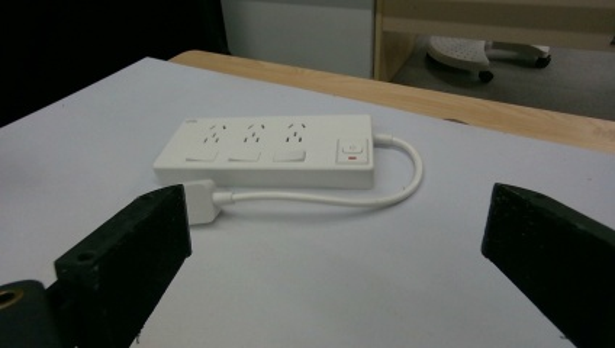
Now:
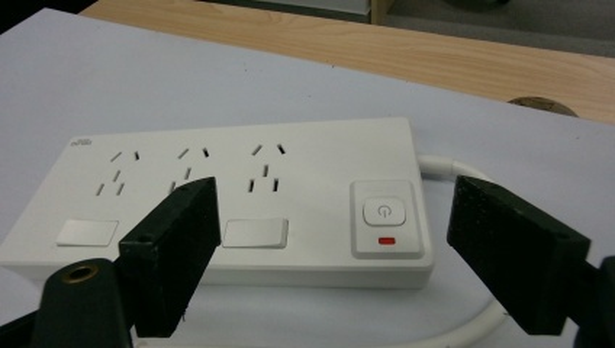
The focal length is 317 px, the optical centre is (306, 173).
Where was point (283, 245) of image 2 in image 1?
[303, 160]
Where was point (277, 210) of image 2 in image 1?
[300, 148]
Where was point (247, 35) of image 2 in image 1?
[281, 80]
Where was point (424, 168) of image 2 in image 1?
[378, 140]
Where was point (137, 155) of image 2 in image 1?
[224, 127]
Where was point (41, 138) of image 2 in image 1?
[155, 125]
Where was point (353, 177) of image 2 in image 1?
[339, 137]
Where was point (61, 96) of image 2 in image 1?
[164, 105]
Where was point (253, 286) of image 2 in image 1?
[285, 186]
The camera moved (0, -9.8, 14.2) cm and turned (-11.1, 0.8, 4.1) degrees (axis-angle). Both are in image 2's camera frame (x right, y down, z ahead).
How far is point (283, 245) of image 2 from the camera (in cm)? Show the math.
Match in image 1: (303, 160)
Lens distortion: small
Corrected for the turn = (303, 160) rotated by (11.1, -0.8, -4.1) degrees = (295, 98)
Shift in y = 98 - 245 = -147 px
Pixels from centre = 98 - 173 = -75 px
Depth = (focal length * move down - pixels from centre * move ahead) / shift = (317 * (-9.8) - (-75) * 14.2) / (-147) = (-3106.6 - (-1065)) / (-147) = -2041.6 / (-147) = 13.9 cm
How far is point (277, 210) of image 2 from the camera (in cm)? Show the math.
Match in image 1: (300, 148)
Lens distortion: small
Corrected for the turn = (300, 148) rotated by (11.1, -0.8, -4.1) degrees = (291, 85)
Shift in y = 85 - 210 = -125 px
Pixels from centre = 85 - 173 = -88 px
Depth = (focal length * move down - pixels from centre * move ahead) / shift = (317 * (-9.8) - (-88) * 14.2) / (-125) = (-3106.6 - (-1249.6)) / (-125) = -1857 / (-125) = 14.9 cm
